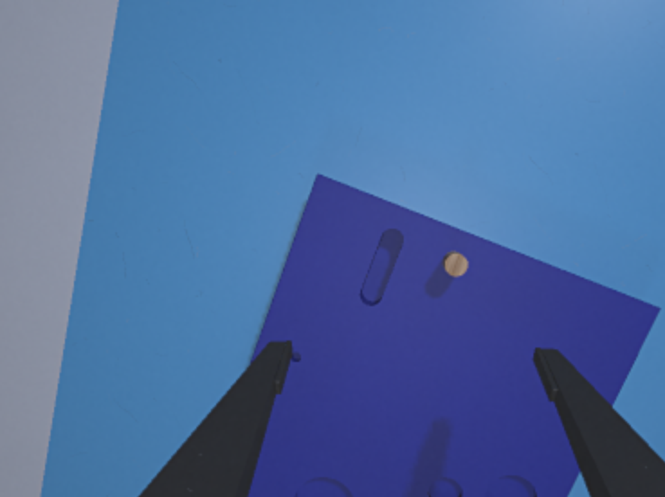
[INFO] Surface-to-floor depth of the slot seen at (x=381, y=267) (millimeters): 12
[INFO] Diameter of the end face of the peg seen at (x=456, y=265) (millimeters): 9
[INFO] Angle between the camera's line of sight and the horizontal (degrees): 81
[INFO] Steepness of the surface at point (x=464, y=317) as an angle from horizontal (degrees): 0
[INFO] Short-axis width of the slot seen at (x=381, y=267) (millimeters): 9
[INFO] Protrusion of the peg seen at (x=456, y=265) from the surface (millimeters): 14
